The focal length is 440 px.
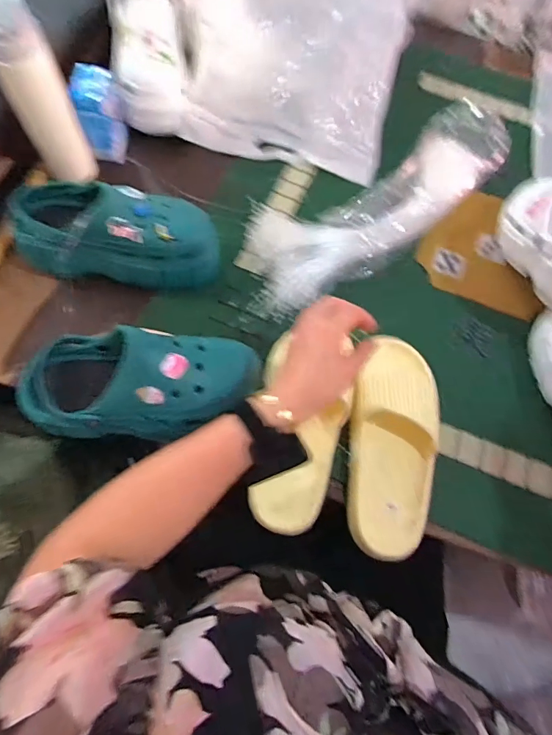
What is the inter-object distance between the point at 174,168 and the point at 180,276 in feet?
0.927

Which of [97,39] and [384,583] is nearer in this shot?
[384,583]

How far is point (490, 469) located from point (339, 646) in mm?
340

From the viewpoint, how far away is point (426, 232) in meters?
0.647

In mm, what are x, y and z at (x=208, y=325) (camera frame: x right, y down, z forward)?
(-93, -58, 597)

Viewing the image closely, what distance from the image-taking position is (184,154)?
2.405 feet

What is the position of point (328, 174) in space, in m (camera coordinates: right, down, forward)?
(0.086, -0.315, 0.709)

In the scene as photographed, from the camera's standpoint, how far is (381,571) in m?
0.594

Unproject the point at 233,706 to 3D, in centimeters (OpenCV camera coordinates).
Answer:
(-2.5, 19.7, 25.4)

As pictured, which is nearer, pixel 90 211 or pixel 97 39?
pixel 90 211

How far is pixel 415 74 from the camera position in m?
0.820

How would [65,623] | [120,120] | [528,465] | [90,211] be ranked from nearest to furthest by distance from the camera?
[65,623] < [90,211] < [528,465] < [120,120]

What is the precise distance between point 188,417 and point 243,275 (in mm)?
243

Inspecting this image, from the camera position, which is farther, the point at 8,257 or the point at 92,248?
the point at 8,257

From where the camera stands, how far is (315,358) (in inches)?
16.08

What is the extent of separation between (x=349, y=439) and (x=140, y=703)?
1.168ft

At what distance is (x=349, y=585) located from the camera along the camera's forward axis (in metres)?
0.586

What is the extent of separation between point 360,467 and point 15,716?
1.236ft

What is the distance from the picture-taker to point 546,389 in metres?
0.579

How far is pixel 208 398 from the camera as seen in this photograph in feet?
1.565

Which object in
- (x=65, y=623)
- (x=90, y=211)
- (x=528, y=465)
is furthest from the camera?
(x=528, y=465)

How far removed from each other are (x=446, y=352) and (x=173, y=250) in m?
0.402

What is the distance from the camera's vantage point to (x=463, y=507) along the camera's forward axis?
63.1cm
